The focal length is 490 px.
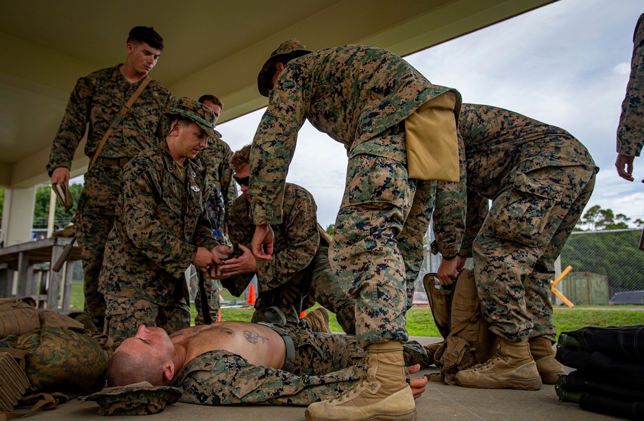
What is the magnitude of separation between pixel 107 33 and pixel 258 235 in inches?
196

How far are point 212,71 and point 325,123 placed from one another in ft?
16.0

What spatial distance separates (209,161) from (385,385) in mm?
3475

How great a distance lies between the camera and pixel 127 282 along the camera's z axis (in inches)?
123

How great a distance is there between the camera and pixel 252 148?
2353 mm

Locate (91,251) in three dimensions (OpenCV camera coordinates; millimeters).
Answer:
(-1825, 323, 3829)

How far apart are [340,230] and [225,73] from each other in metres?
5.24

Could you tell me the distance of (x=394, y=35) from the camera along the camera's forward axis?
5015 mm

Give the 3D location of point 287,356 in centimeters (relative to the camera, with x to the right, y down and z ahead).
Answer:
(-19, 82, 273)

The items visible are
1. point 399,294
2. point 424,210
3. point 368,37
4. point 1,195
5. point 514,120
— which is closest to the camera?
point 399,294

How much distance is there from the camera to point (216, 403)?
2081 mm

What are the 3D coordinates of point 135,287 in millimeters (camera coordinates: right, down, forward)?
(-1211, 500, 3140)

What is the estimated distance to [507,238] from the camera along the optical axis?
274 centimetres

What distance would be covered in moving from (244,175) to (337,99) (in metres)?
1.57

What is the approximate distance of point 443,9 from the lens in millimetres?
4521

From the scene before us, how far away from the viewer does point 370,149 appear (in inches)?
77.7

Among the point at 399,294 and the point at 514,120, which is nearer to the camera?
the point at 399,294

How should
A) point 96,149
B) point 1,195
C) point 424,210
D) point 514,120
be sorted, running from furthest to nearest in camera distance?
point 1,195
point 96,149
point 514,120
point 424,210

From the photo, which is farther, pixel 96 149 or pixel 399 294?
pixel 96 149

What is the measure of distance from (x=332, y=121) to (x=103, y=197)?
7.75 feet

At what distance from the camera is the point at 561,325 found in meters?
7.31

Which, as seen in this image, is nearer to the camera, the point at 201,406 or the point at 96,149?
the point at 201,406

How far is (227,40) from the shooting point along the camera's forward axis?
622cm
